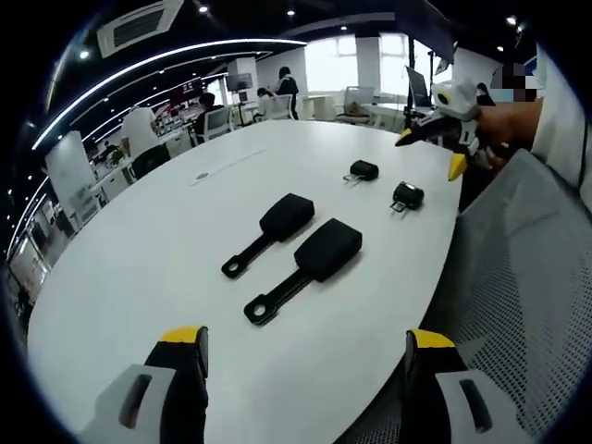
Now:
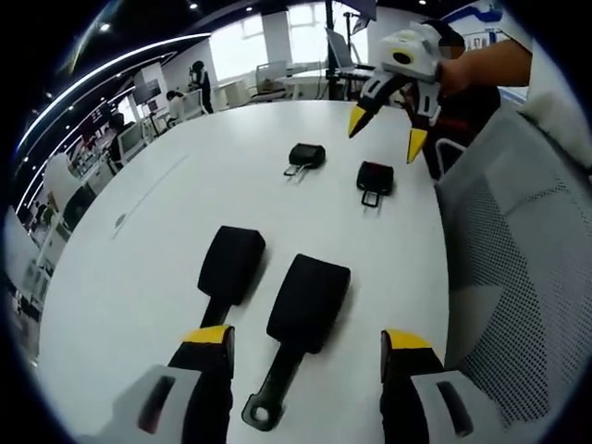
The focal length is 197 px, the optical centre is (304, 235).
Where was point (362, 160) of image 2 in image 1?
[401, 180]
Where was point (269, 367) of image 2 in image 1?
[283, 280]
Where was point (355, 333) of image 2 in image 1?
[353, 282]
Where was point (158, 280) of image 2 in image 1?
[227, 217]
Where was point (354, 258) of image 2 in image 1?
[371, 239]
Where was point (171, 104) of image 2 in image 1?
[261, 101]
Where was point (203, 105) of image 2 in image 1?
[291, 111]
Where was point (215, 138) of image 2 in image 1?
[298, 141]
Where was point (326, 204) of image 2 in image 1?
[366, 204]
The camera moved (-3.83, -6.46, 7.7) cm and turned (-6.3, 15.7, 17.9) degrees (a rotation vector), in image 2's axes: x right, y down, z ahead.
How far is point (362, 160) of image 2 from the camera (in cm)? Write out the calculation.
Match in image 1: (401, 180)
Lens distortion: too large to triangulate
Estimated depth ≈ 30.2 cm
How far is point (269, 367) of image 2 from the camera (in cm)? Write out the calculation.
Match in image 1: (283, 280)
Lens distortion: too large to triangulate
Estimated depth ≈ 13.6 cm
